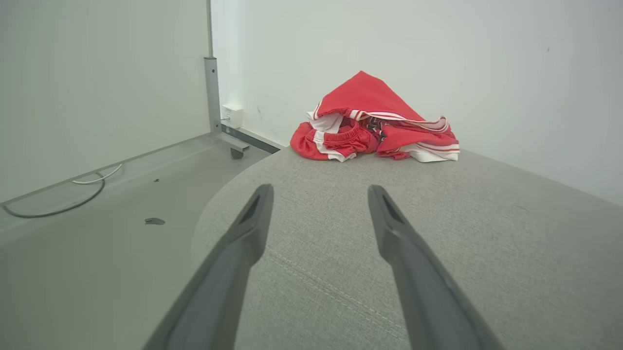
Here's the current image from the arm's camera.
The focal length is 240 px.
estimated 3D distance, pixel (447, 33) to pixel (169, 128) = 36.9 in
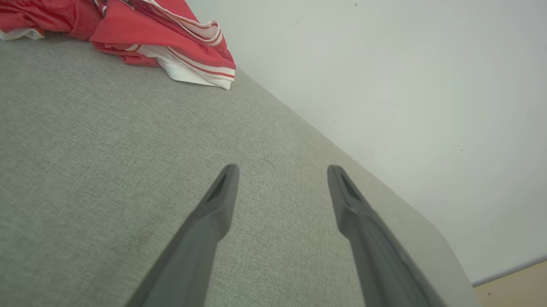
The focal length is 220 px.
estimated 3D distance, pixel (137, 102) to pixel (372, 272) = 9.3 in
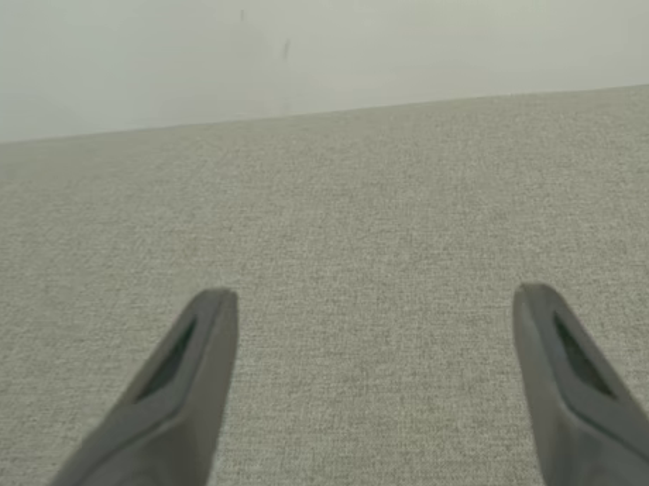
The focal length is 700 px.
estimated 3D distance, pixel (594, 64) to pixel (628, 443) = 24.2 in
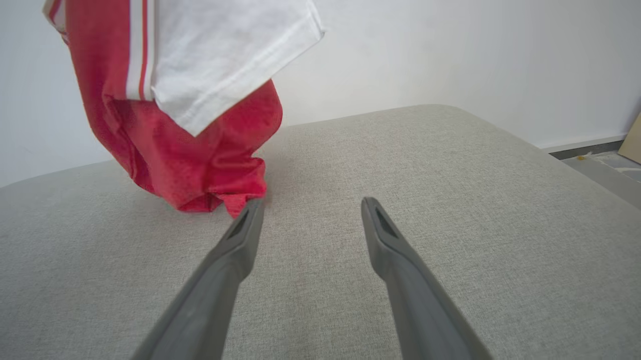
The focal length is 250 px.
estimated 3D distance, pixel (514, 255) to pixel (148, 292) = 12.3 in
